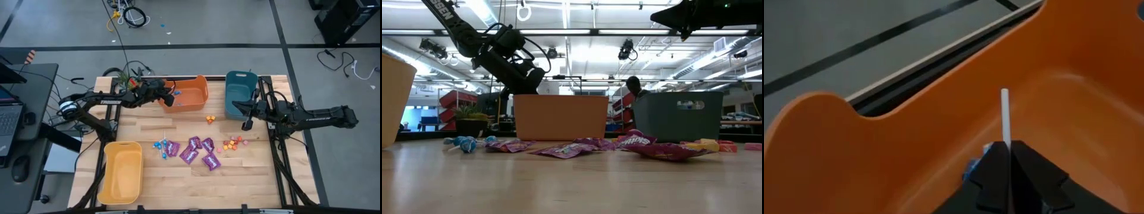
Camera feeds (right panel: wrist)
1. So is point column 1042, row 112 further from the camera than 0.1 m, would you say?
Yep
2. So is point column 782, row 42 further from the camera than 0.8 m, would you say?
Yep
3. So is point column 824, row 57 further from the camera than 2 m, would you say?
Nope
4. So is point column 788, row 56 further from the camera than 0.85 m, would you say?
Yep
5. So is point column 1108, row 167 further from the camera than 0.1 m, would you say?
Yep
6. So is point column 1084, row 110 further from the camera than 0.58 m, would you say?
Nope
